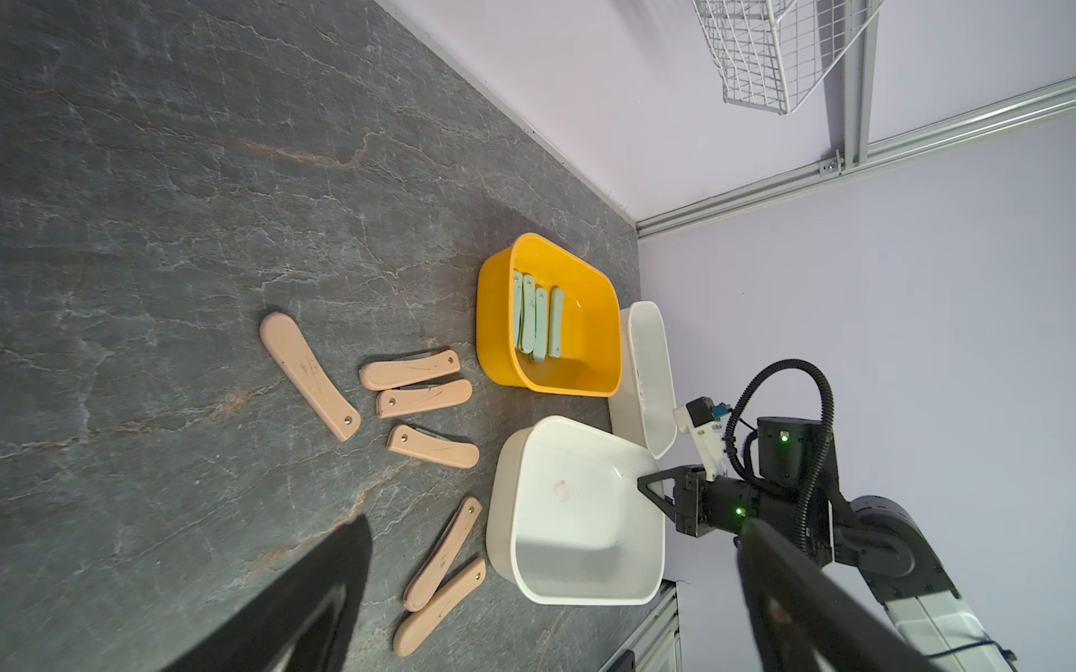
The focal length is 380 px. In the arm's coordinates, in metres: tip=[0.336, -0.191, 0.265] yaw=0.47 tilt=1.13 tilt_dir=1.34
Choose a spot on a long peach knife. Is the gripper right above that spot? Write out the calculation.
Long peach knife: pixel (423, 584)
Spot straight below the gripper: (223, 491)
Error right in the picture ≈ 0.151 m
Error up in the picture ≈ -0.080 m
Picture right, in the arm's axes = (cos(yaw), sin(yaw)) = (cos(0.47), sin(0.47)) = (0.892, 0.453)
Picture up, in the arm's axes = (-sin(yaw), cos(yaw)) = (-0.453, 0.892)
Move = error right * picture right + error up * picture up = 0.151 * (0.892, 0.453) + (-0.080) * (-0.453, 0.892) = (0.171, -0.003) m
New position = tip + move = (0.336, -0.191) + (0.171, -0.003) = (0.507, -0.194) m
Length of the move = sqrt(0.171^2 + (-0.003)^2) = 0.171 m
Lined up (within 0.02 m)? 0.171 >= 0.02, so no
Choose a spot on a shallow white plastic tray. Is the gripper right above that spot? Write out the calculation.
Shallow white plastic tray: pixel (573, 530)
Spot straight below the gripper: (223, 491)
Error right in the picture ≈ 0.357 m
Error up in the picture ≈ -0.067 m
Picture right, in the arm's axes = (cos(yaw), sin(yaw)) = (cos(0.47), sin(0.47)) = (0.892, 0.453)
Picture up, in the arm's axes = (-sin(yaw), cos(yaw)) = (-0.453, 0.892)
Move = error right * picture right + error up * picture up = 0.357 * (0.892, 0.453) + (-0.067) * (-0.453, 0.892) = (0.349, 0.102) m
New position = tip + move = (0.336, -0.191) + (0.349, 0.102) = (0.685, -0.089) m
Length of the move = sqrt(0.349^2 + 0.102^2) = 0.364 m
Lined up (within 0.02 m)? 0.364 >= 0.02, so no
